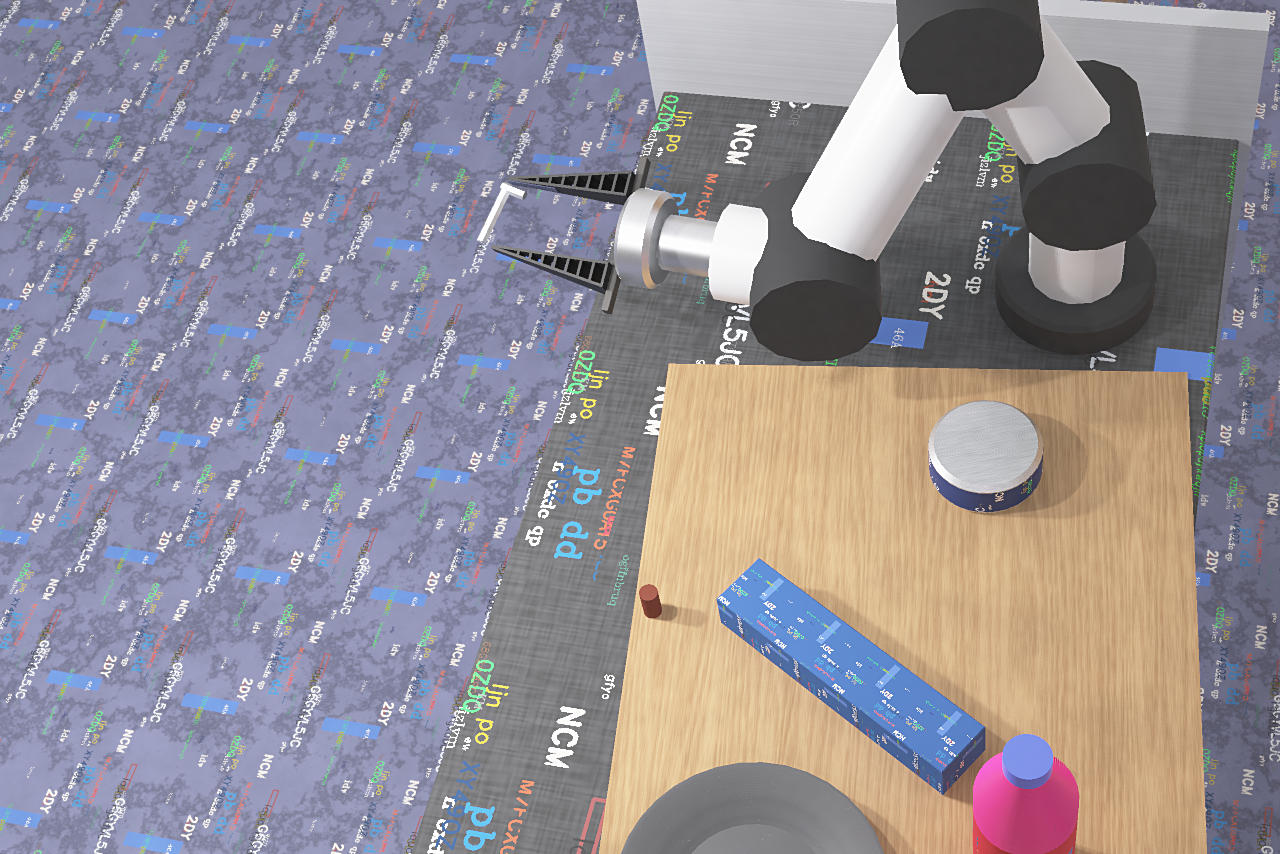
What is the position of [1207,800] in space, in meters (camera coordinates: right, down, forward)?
(0.563, 0.371, 2.009)

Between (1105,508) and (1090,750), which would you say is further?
(1105,508)

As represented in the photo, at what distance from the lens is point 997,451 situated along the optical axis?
1507 millimetres

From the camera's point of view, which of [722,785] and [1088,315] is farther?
[1088,315]

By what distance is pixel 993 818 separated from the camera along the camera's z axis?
123.7cm

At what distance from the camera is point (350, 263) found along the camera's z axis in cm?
258.4

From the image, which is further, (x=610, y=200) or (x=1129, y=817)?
(x=610, y=200)

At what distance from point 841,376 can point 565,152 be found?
1.11m

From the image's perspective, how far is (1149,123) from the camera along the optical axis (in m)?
1.71

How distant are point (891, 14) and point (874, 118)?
315 mm

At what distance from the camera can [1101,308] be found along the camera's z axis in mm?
1575

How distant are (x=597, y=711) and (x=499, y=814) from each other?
0.10 metres

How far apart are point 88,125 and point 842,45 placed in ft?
4.68

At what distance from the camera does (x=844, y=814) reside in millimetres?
1374

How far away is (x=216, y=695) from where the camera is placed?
2233mm

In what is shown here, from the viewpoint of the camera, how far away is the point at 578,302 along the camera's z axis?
2.50 meters

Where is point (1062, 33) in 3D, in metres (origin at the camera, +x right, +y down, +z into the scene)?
(0.346, -0.322, 1.655)
